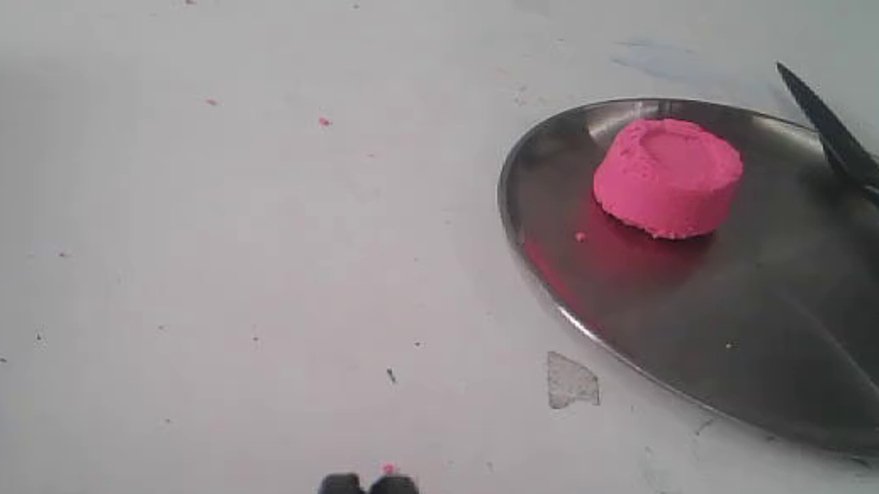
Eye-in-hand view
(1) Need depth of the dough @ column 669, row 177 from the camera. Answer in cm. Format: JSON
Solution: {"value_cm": 39.8}
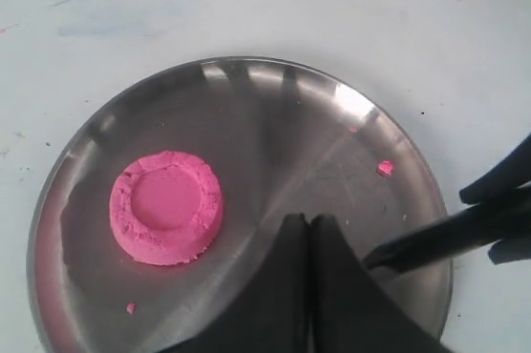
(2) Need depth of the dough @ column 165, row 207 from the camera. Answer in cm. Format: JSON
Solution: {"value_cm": 28.1}
